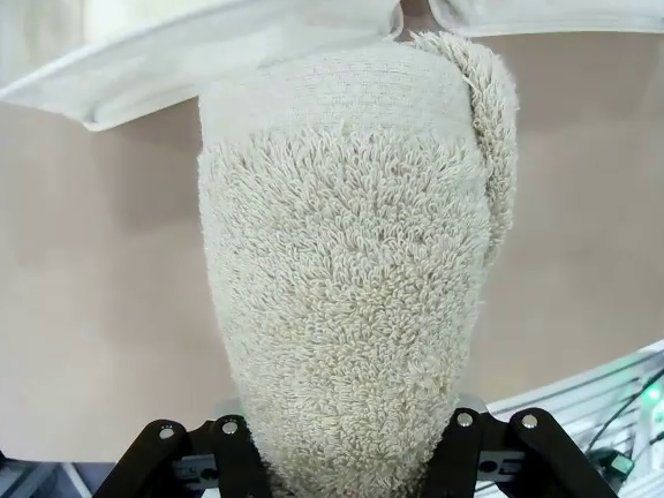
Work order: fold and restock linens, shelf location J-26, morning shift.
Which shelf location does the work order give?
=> The work order gives shelf location J-26.
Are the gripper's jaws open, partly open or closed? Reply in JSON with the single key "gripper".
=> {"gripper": "partly open"}
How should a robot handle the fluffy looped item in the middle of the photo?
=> Grip it firmly through its full thickness and move it slowly so that it doesn't unfold or snag its loops.
Camera-wise, point column 454, row 52 or the spot located at column 146, row 75, which is closer?
=> The nearer one is point column 454, row 52.
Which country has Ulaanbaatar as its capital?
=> Ulaanbaatar is the capital of Mongolia.
In three-dimensional space, how far apart are point column 266, row 257 and point column 37, row 165 in cm?
=> I get 36.5 cm.
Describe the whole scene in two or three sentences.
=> A thick, cream-coloured terry towel sits between the two black jaws of a gripper, above a plain beige surface. Smooth white fabric-like items are partly visible along the top edge. At the lower right there are pale slats, a dark cable and a glowing green light.
